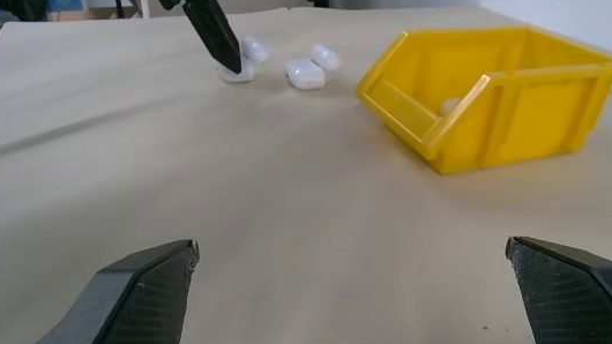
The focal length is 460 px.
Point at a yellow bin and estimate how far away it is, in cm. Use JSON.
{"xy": [521, 91], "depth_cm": 32.7}
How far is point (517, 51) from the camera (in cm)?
45.1
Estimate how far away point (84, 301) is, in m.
0.069
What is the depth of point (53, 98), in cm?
43.8
